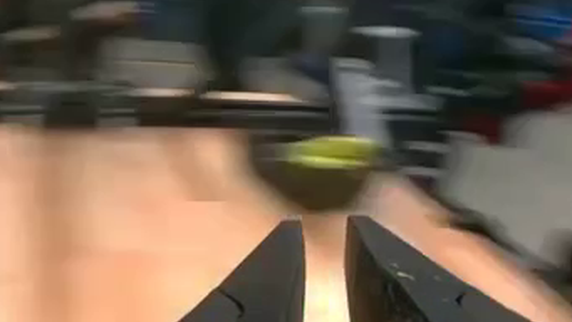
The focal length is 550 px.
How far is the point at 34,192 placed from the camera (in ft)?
1.614

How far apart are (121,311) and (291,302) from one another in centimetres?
31.8

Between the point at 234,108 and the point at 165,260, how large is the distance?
14.73 inches

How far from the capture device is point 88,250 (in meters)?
0.418

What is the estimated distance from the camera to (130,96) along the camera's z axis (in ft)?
2.266

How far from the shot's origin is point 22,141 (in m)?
0.597

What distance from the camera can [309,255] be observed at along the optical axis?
467 millimetres

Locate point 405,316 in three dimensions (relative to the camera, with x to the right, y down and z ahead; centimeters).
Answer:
(1.6, 2.0, 7.2)

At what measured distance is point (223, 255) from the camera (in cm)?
44.5

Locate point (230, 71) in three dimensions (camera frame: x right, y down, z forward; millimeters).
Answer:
(-80, -129, 779)

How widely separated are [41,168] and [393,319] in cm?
53.2

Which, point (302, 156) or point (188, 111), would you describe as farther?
point (188, 111)

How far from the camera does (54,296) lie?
1.183 feet

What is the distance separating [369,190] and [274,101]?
0.258 m

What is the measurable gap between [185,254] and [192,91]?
349mm

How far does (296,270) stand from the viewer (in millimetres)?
81

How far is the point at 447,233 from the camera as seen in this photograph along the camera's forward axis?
55.0 centimetres

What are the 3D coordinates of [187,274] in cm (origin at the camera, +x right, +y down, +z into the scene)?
(-7.5, 8.5, 41.0)

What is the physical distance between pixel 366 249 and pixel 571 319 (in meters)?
0.418

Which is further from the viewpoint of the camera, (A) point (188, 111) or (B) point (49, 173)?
(A) point (188, 111)
